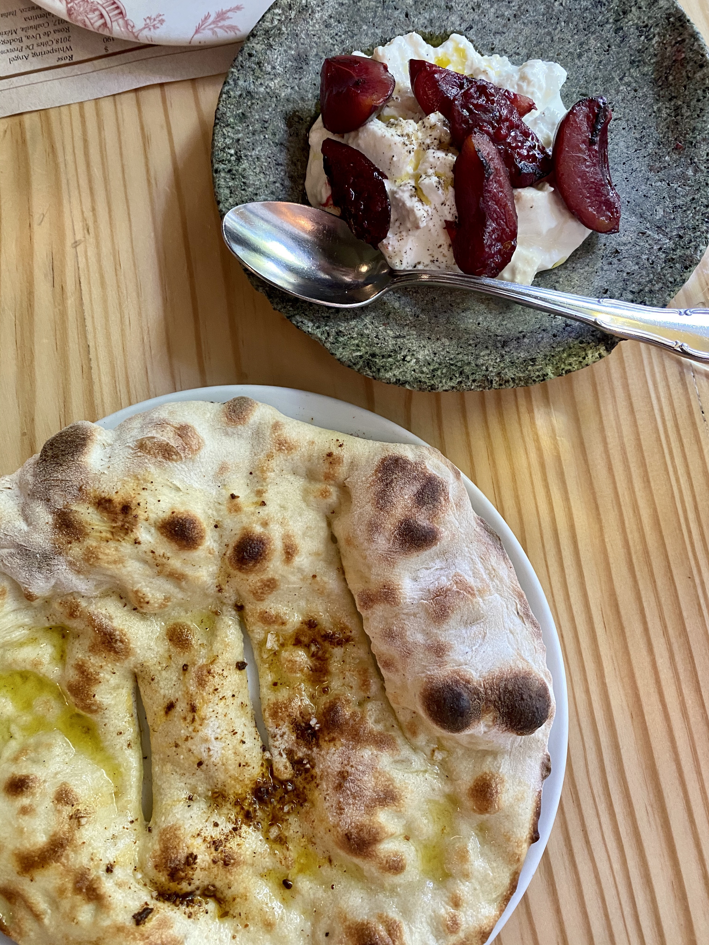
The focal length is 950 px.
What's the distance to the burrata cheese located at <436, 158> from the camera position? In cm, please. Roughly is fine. 35 cm
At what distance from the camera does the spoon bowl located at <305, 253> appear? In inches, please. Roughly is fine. 14 in
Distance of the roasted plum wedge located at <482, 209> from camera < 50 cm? yes
